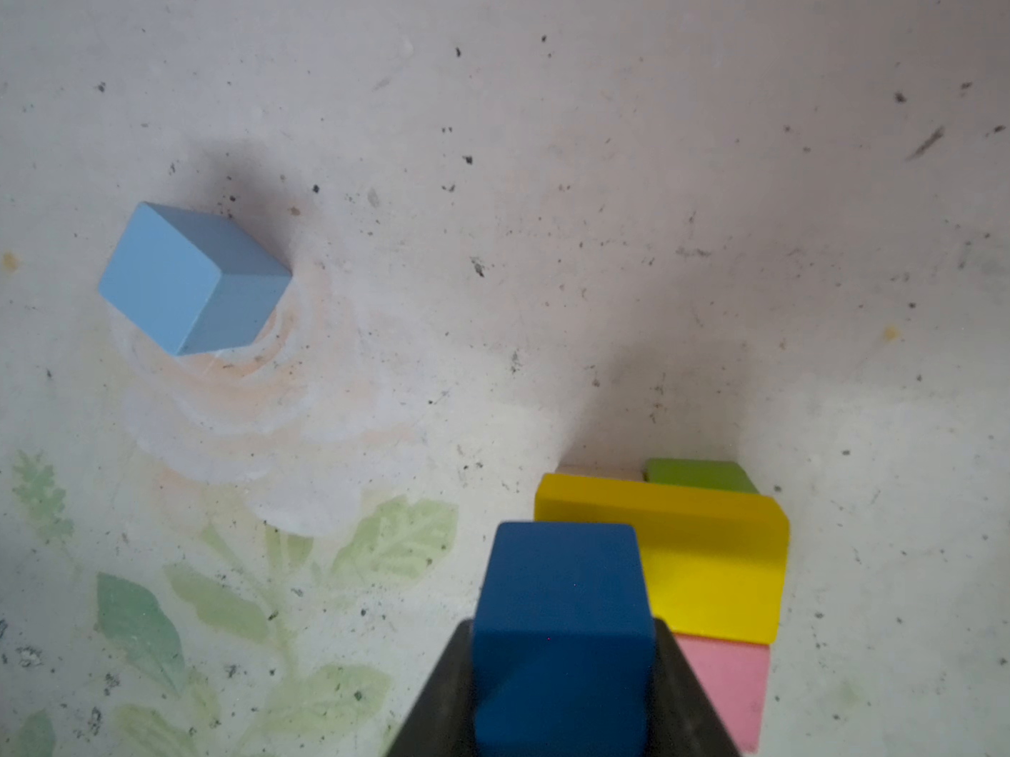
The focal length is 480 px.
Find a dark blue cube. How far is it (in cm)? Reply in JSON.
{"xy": [562, 616], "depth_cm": 8.0}
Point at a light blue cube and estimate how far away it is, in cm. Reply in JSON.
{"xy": [196, 283], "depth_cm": 13.4}
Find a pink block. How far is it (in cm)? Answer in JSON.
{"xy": [728, 663], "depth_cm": 11.7}
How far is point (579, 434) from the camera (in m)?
0.159
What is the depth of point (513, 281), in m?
0.153
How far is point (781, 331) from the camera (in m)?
0.147
